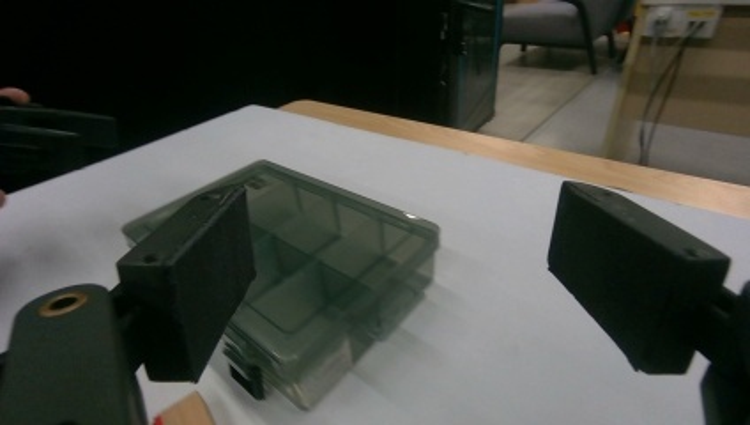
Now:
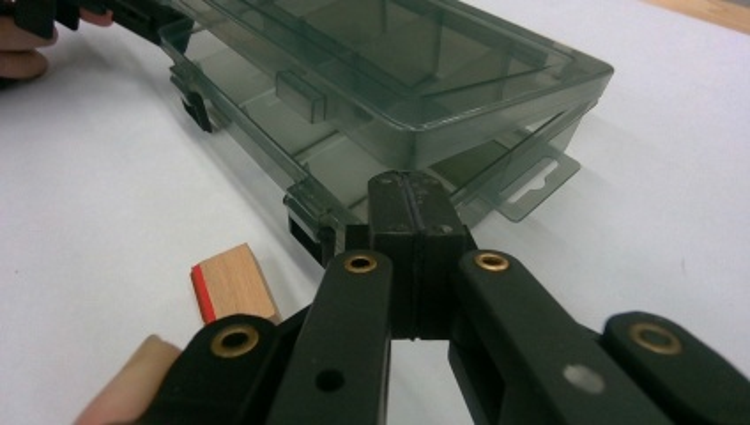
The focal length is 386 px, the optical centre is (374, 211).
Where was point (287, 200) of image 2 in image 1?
[226, 352]
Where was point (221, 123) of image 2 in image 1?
hidden
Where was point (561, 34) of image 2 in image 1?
[431, 189]
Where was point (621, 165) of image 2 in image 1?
[473, 283]
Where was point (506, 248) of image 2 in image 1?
[393, 360]
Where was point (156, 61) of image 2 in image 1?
[123, 252]
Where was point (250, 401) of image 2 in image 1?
on the gripper
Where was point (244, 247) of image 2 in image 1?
[195, 394]
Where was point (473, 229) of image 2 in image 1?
[369, 350]
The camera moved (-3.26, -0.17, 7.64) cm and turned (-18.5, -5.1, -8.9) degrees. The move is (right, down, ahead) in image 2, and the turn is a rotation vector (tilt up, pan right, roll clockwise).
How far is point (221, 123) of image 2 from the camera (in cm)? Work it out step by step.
Same point in image 1: hidden, so can't triangulate
Estimated depth ≈ 20.4 cm
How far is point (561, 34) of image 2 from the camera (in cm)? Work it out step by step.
Same point in image 1: (431, 189)
Lens distortion: small
With the camera's turn undone = (431, 189) rotated by (18.5, 5.1, 8.9) degrees = (486, 69)
Parallax in x = 486 - 561 = -75 px
Pixels from centre = 486 - 374 = 112 px
Depth = (focal length · move right - pixels from centre · move ahead) / parallax = (386 · (-3.26) - 112 · 7.64) / (-75) = (-1258.36 - 855.68) / (-75) = -2114.04 / (-75) = 28.2 cm
